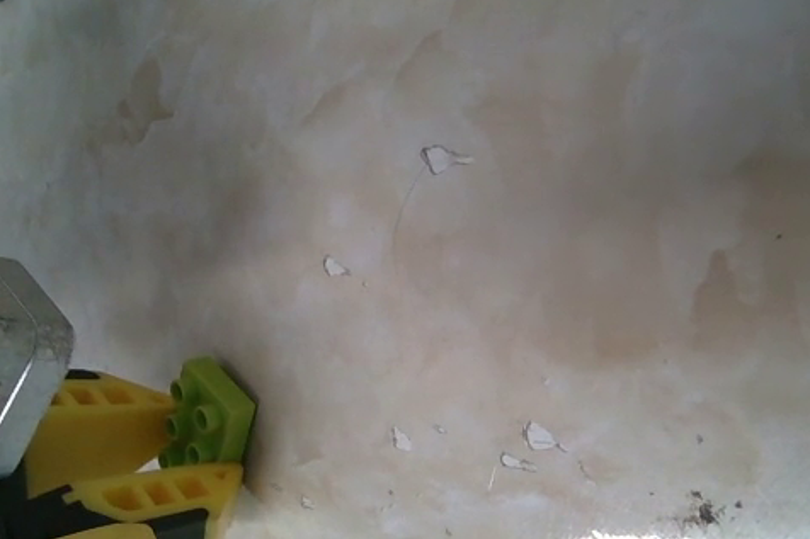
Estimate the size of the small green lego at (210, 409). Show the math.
Real size ≈ 3.5 cm
Opposite edges: (202, 463), (218, 364)
Size in pixels = sqrt((218 - 202)^2 + (463 - 364)^2) = 100 px
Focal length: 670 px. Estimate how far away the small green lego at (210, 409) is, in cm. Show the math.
Distance from the camera = focal length * real size / size in pixels = 670 * 3.5 / 100 = 23.4 cm
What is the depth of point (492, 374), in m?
0.165
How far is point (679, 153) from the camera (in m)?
0.129
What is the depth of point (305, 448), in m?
0.218
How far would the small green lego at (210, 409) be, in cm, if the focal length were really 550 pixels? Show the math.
Distance from the camera = focal length * real size / size in pixels = 550 * 3.5 / 100 = 19.2 cm
